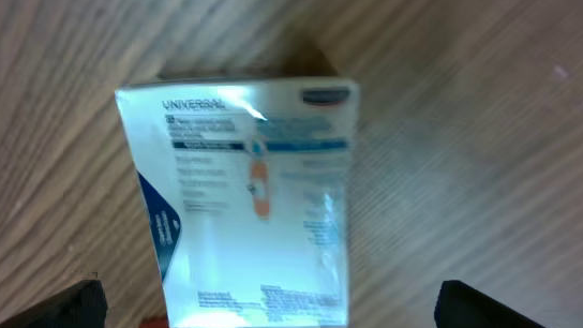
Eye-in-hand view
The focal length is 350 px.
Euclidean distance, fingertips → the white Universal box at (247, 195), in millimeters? About 44 mm.
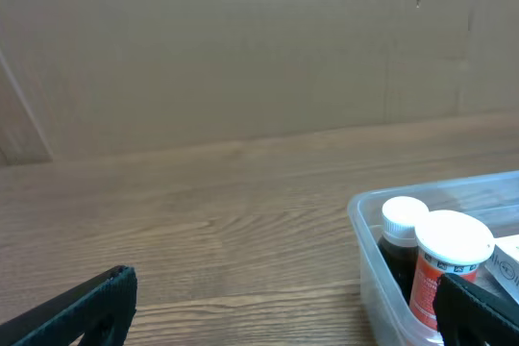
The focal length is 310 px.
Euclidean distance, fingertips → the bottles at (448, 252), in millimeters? About 87 mm.
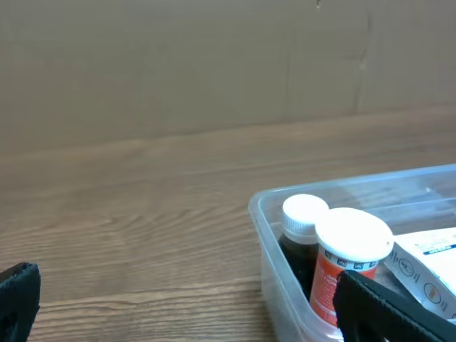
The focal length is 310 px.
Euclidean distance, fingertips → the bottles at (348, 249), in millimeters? About 87 mm.
